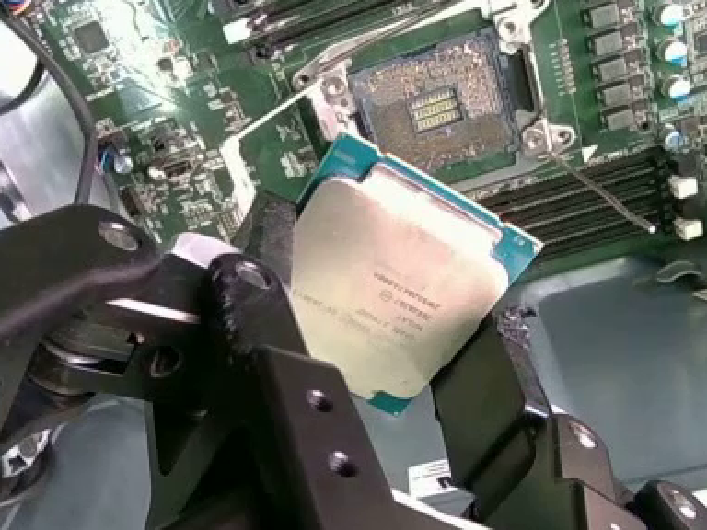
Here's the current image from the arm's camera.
The depth offset of point (509, 24) relative to point (580, 438) is 167 millimetres.
